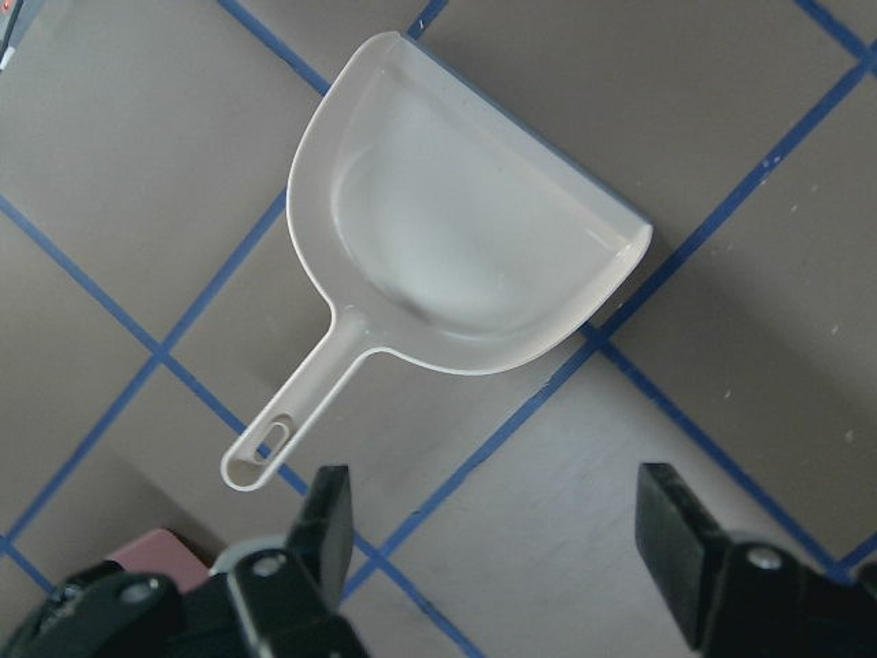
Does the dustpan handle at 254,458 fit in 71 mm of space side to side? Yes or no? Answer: Yes.
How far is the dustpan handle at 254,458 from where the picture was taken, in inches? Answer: 16.4 in.
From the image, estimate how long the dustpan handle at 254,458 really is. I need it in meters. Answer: 0.145 m.
